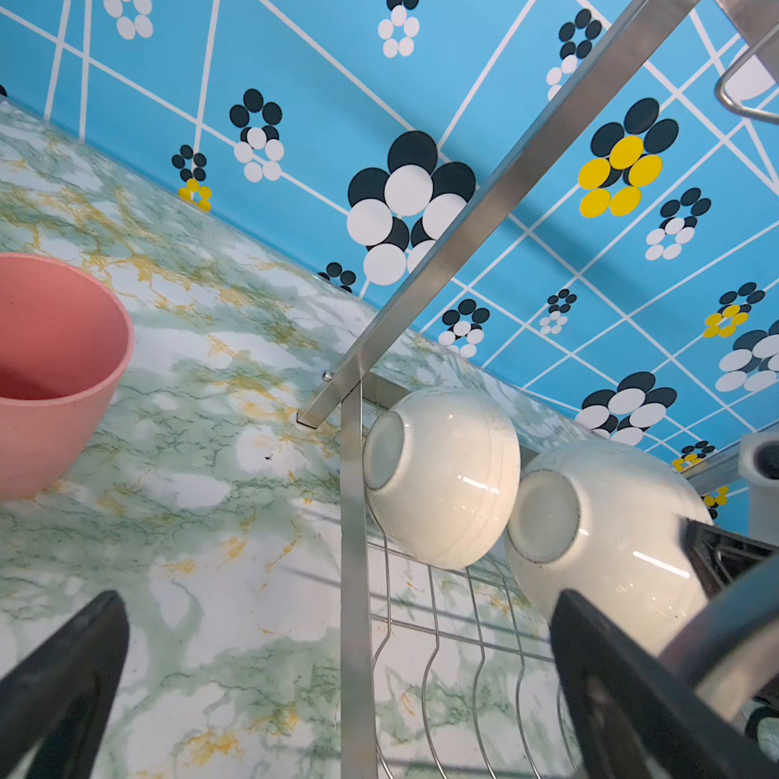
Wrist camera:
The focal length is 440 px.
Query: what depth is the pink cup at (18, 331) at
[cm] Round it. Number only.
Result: 22
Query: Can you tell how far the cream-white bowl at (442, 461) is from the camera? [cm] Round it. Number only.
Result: 28
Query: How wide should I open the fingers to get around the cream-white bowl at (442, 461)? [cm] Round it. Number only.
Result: 10
